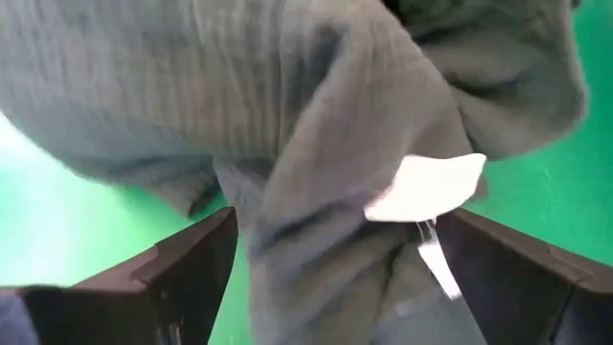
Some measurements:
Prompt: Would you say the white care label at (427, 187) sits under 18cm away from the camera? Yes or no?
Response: Yes

